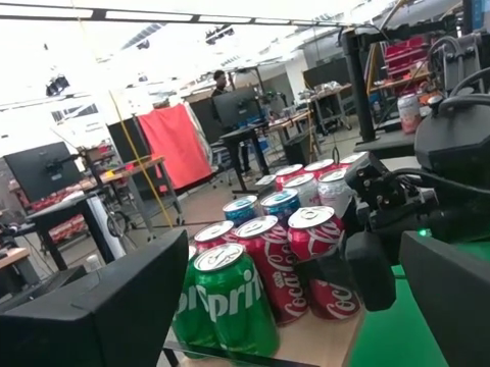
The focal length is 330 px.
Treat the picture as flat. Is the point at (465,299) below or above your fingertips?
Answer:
below
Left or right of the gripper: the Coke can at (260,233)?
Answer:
left
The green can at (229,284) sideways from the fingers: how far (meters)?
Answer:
left: 0.046 meters
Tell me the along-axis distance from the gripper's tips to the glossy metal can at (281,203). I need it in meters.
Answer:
0.292 meters
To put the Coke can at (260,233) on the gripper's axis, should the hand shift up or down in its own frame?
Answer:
down
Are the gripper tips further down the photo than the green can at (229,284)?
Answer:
no
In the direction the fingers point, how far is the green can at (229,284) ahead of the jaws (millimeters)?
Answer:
173 millimeters
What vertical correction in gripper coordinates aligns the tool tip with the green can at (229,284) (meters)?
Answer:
down: 0.145 meters
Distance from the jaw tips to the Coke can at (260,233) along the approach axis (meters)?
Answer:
0.236 meters
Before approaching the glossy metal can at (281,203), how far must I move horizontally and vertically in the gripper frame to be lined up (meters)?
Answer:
right: 0.009 meters, down: 0.108 meters
